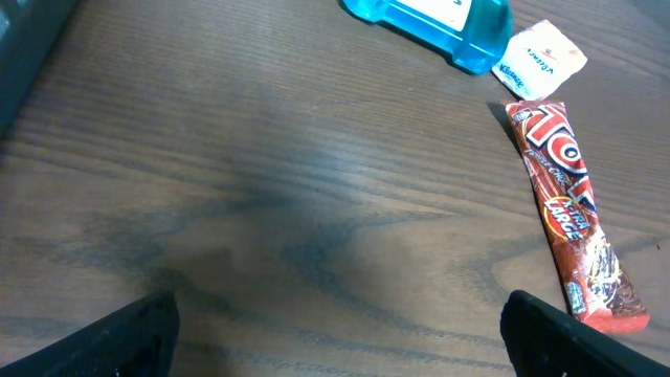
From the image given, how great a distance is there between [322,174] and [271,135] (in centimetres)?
4.0

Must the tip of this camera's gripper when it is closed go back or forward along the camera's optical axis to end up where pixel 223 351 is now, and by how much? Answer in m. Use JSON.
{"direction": "forward", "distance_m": 0.066}

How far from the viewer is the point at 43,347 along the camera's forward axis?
0.144 metres

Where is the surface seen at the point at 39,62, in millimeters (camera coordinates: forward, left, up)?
(181, 161, 68)

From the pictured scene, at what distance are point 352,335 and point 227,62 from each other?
0.184 meters

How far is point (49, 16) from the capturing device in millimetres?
179

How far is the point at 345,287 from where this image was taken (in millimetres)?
188

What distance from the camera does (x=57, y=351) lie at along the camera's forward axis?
0.208ft

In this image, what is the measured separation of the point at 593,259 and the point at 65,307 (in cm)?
29.5

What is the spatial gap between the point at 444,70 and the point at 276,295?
21.5 centimetres

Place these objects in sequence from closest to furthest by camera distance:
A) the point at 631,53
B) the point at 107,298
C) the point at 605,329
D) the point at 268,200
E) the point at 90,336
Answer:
the point at 90,336, the point at 107,298, the point at 268,200, the point at 605,329, the point at 631,53

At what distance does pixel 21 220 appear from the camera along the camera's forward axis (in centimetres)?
15.8

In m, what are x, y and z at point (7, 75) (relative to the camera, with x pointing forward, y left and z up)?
(0.158, 0.155, 0.053)

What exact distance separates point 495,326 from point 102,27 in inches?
11.86

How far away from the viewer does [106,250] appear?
0.163 meters

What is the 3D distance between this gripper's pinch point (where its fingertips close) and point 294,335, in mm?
89

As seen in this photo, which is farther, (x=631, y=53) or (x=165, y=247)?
(x=631, y=53)

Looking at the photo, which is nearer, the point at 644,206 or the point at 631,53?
the point at 644,206

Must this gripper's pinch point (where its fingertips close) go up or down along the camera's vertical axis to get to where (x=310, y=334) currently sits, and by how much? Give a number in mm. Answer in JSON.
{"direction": "down", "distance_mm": 41}

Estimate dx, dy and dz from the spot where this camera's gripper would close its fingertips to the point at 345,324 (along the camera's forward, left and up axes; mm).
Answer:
(86, -6, -38)

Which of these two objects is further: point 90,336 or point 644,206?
point 644,206

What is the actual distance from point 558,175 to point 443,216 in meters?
0.091

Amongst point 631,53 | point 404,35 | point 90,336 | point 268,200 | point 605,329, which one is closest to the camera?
point 90,336

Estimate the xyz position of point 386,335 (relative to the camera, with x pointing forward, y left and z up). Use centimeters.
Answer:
(18.4, -2.7, -7.9)

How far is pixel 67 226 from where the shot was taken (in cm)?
16.3

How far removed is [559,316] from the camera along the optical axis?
74 millimetres

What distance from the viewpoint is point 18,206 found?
0.160m
